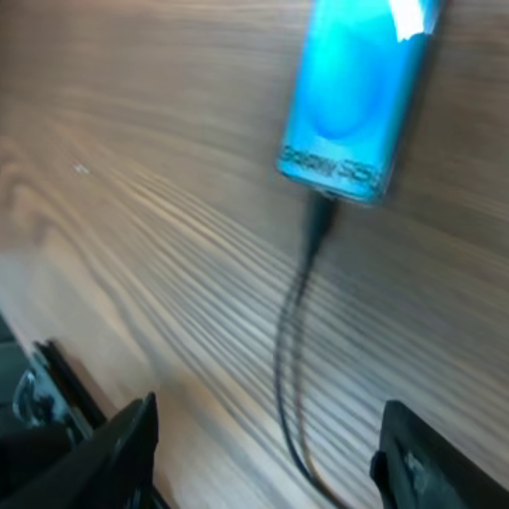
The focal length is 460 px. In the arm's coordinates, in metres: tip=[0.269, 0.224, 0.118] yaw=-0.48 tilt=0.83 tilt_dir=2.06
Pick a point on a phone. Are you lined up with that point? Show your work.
Phone: pixel (368, 34)
Going straight down, the gripper lands at: (478, 339)
Error right in the image ~ -0.049 m
Error up in the image ~ 0.142 m
Image right, in the arm's axes = (cos(yaw), sin(yaw)) = (cos(-0.48), sin(-0.48)) = (0.887, -0.462)
Image up, in the arm's axes = (-sin(yaw), cos(yaw)) = (0.462, 0.887)
Move = error right * image right + error up * image up = -0.049 * (0.887, -0.462) + 0.142 * (0.462, 0.887) = (0.022, 0.149) m
New position = tip + move = (0.269, 0.224) + (0.022, 0.149) = (0.291, 0.373) m
Distance to move = sqrt(0.022**2 + 0.149**2) = 0.151 m
Lined up (within 0.02 m)? 0.151 >= 0.02, so no
